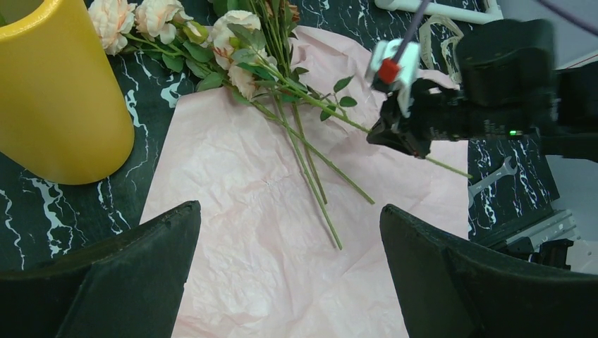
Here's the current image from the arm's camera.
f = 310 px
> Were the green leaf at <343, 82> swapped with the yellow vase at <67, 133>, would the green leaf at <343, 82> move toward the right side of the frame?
no
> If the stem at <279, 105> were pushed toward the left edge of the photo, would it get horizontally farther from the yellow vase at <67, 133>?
no
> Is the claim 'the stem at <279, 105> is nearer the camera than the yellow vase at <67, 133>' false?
yes
